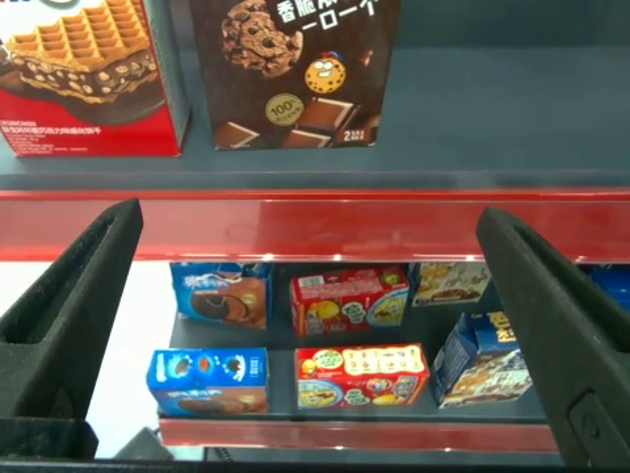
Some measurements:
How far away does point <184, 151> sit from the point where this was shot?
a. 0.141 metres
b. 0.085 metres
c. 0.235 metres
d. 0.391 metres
c

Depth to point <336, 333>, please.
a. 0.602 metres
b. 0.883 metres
a

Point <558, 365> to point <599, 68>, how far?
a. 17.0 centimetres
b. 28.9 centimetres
b

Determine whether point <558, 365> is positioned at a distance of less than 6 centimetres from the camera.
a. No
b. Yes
a

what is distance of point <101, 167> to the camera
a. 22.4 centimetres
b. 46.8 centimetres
a

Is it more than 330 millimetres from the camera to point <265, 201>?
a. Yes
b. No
b

